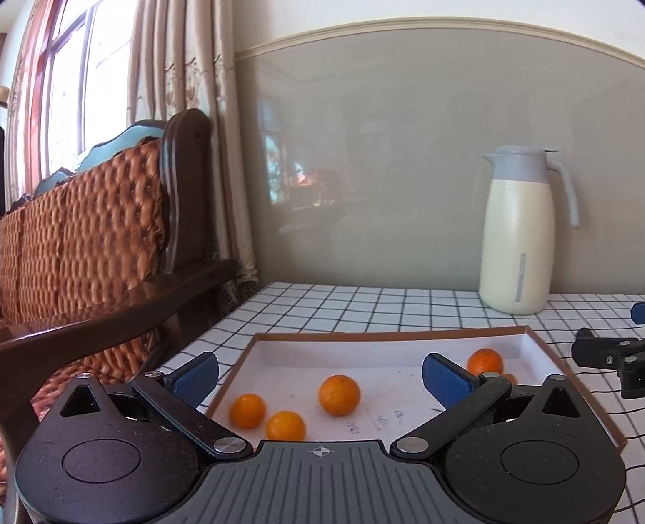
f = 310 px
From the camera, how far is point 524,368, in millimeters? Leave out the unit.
299

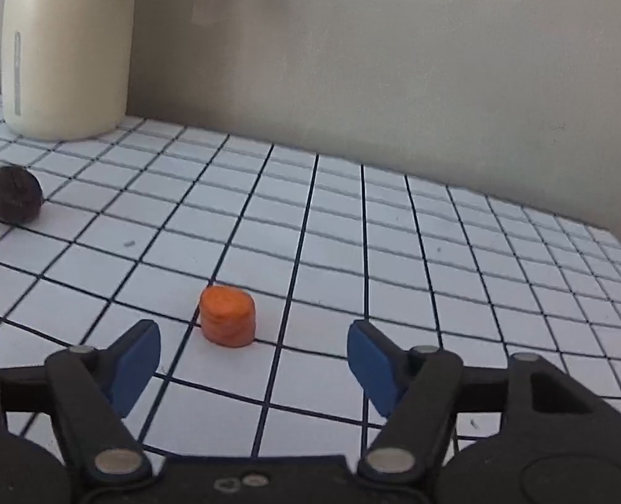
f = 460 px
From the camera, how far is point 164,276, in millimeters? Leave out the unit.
265

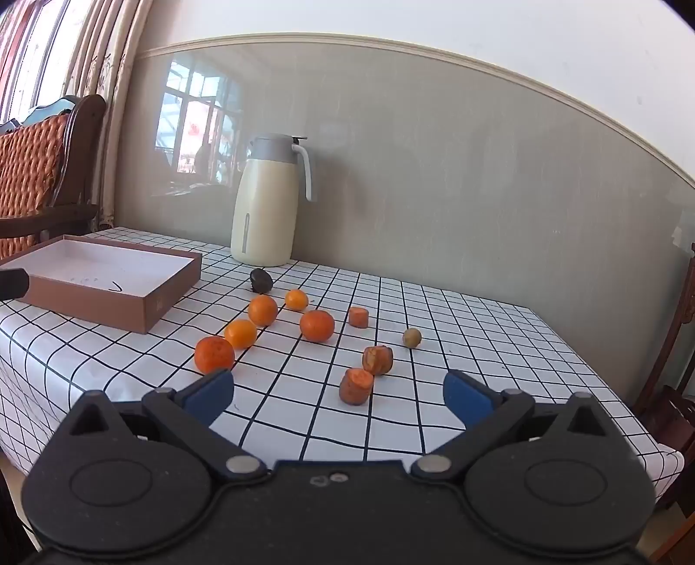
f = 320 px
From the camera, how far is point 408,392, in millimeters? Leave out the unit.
327

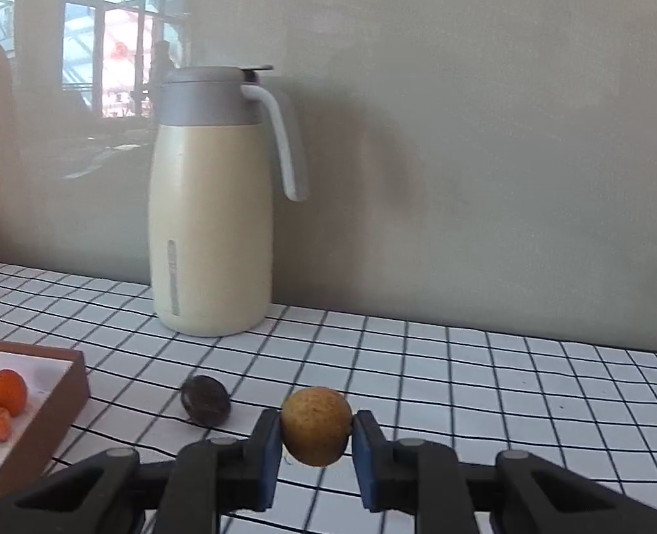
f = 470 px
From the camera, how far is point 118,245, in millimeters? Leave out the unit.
642

